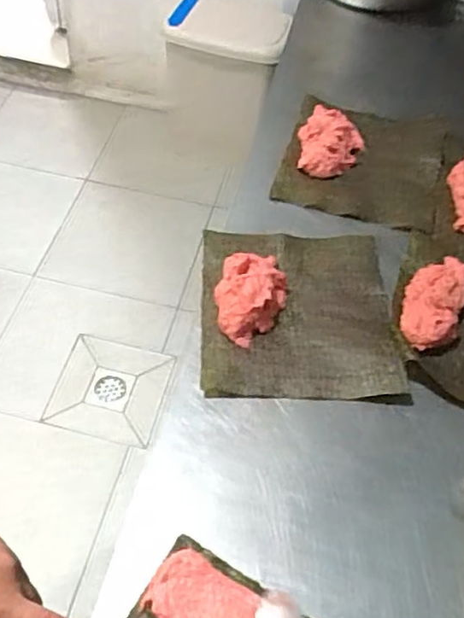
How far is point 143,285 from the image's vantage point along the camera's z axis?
5.809ft

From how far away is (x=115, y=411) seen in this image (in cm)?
146.9

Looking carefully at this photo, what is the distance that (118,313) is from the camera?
1.609m

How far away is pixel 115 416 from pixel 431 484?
1.019 m

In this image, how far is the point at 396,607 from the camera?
1.574ft

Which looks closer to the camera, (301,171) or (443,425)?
(443,425)

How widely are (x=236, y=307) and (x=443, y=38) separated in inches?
28.46

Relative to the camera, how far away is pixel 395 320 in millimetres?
632

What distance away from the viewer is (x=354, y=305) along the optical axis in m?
0.648

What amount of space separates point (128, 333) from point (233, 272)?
99.1 centimetres

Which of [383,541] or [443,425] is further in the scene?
[443,425]

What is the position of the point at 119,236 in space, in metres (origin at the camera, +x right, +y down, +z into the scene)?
(-0.326, -0.208, 1.846)

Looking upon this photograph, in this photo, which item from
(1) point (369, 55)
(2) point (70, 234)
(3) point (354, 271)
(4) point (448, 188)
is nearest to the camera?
(3) point (354, 271)

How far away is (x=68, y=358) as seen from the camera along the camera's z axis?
1511 millimetres

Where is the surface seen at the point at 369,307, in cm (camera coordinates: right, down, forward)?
(13.7, -0.1, 64.9)

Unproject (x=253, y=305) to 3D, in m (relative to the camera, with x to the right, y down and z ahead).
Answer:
(0.020, -0.004, 0.607)

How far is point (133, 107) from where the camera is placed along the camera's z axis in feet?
7.033

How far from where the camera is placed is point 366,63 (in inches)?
44.02

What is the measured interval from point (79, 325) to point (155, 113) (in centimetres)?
90.2

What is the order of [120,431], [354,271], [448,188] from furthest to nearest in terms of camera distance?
[120,431] → [448,188] → [354,271]

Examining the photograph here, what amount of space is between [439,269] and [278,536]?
325 mm

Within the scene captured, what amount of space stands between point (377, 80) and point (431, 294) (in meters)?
0.645
